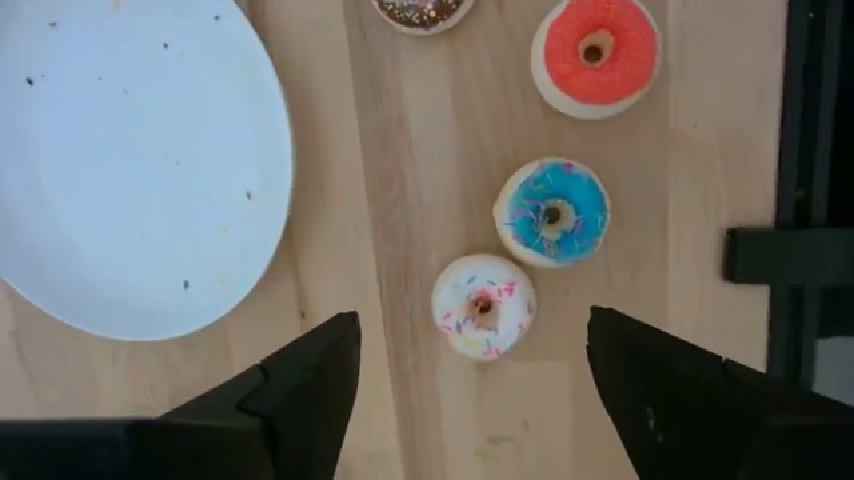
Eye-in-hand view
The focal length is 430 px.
Q1. From the camera's angle, does the small red donut located at (597, 42) head right if it's pushed at the small brown donut located at (437, 19)?
A1. No

Q2. Which of the small blue donut located at (553, 206) or the small red donut located at (597, 42) would a wiper moving downward from the image's top border reach sooner?
A2. The small red donut

